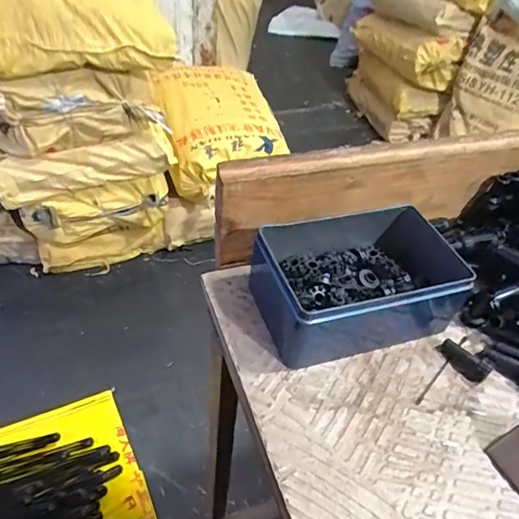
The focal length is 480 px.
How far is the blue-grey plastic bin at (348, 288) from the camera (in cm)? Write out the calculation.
Endpoints: (261, 317), (469, 266)
Real size ~ 17.5 cm
Size in the image = sqrt((469 - 261)**2 + (317 - 266)**2) = 214 px
Depth = focal length * real size / size in the image = 480 * 17.5 / 214 = 39.3 cm
